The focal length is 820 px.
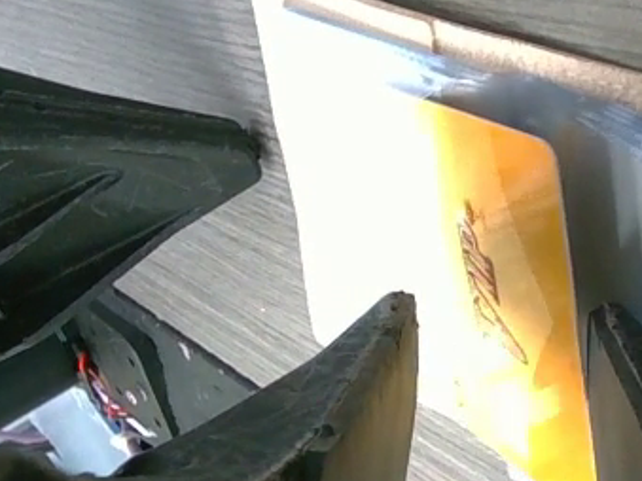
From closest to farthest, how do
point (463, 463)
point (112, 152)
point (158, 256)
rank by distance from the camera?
point (112, 152) → point (463, 463) → point (158, 256)

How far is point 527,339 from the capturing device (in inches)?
6.51

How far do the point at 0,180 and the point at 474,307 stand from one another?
113mm

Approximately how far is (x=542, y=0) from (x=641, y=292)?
0.05m

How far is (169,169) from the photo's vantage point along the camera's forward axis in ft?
0.72

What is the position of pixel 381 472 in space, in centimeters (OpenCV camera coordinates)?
(0.8, 3.1, 11.1)

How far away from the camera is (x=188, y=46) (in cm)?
24.1

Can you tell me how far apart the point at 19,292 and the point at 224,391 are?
153 mm

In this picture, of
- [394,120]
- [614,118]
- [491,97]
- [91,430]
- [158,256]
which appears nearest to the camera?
[614,118]

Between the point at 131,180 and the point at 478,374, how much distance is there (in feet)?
0.33

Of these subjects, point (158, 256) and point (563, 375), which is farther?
point (158, 256)

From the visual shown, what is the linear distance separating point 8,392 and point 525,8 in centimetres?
38.3

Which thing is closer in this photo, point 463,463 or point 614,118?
point 614,118

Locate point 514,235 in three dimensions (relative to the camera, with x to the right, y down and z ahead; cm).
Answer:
(3.8, -0.1, 15.6)

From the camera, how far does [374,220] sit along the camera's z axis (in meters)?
0.20

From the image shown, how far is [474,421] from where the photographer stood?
0.639 feet

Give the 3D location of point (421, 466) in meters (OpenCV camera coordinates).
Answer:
(0.032, 0.071, 0.256)

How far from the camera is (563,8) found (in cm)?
13.0

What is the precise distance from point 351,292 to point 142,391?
0.24 metres

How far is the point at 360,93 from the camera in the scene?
17.9 centimetres

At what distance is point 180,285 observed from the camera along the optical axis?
0.34 metres

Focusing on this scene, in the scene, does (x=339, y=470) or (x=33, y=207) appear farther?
(x=33, y=207)

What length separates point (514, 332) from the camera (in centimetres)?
16.8
